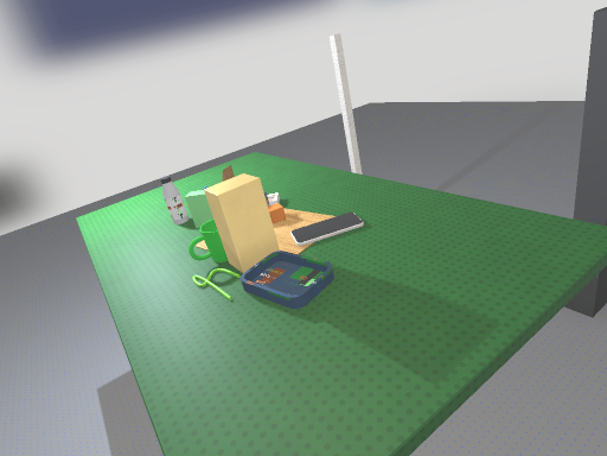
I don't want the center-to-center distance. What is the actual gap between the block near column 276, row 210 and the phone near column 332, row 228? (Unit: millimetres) 88 mm
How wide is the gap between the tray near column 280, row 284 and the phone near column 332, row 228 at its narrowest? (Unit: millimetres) 58 mm
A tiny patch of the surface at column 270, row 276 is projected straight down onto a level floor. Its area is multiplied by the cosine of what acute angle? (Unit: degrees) 1°
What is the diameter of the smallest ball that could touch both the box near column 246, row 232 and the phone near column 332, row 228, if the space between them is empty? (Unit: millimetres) 43 mm
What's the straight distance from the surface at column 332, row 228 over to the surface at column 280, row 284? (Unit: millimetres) 212 mm
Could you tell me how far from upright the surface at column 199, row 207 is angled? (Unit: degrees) 0°
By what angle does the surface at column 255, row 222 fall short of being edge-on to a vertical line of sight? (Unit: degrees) 0°
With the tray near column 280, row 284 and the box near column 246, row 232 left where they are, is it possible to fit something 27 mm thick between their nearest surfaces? No
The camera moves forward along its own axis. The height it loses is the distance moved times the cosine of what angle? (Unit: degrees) 65°
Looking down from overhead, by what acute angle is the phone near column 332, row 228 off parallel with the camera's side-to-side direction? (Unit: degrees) 15°
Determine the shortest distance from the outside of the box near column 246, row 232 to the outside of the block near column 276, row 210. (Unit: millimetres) 109 mm
